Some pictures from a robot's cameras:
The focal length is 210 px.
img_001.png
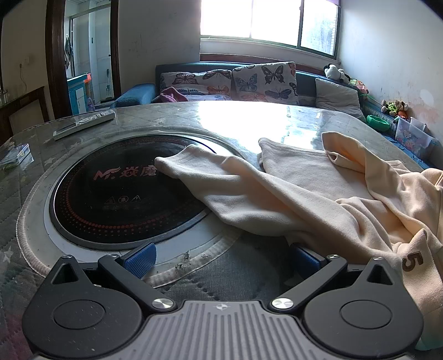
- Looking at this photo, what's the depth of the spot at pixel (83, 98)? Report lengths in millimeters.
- 2425 mm
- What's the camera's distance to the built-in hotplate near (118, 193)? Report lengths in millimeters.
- 209 mm
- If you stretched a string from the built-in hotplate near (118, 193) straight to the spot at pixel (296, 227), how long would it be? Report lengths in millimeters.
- 184 mm
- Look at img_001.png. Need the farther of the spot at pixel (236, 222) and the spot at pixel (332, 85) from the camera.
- the spot at pixel (332, 85)
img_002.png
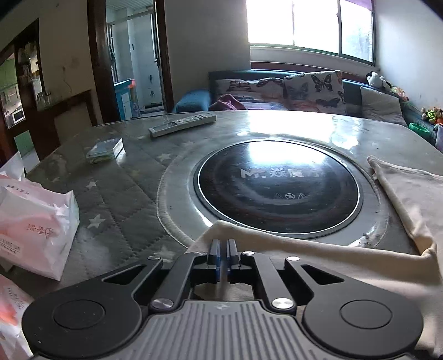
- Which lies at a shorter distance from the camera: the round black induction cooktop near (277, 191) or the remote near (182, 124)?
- the round black induction cooktop
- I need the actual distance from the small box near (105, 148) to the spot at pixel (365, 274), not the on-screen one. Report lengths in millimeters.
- 441 mm
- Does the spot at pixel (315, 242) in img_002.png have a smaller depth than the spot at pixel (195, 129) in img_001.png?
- yes
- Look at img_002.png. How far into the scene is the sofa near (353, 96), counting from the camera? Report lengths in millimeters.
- 1644 mm
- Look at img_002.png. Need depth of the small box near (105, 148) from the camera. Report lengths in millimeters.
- 347 mm
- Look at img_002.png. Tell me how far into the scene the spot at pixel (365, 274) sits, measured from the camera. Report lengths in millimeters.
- 139 mm
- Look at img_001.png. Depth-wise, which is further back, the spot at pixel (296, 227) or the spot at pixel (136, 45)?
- the spot at pixel (136, 45)
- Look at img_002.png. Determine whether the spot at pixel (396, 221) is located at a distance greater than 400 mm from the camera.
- no
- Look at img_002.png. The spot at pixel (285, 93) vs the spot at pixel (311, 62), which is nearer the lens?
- the spot at pixel (285, 93)
